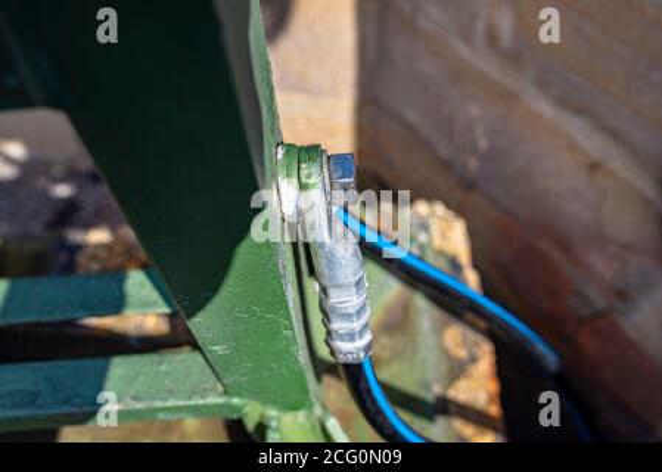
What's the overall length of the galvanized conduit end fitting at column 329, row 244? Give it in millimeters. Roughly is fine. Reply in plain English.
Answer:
It comes to about 83 mm.
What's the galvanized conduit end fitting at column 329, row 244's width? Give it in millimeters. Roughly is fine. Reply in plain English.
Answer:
That'd be about 17 mm.
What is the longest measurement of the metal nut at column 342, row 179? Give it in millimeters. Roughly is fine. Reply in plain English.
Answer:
Probably 17 mm.
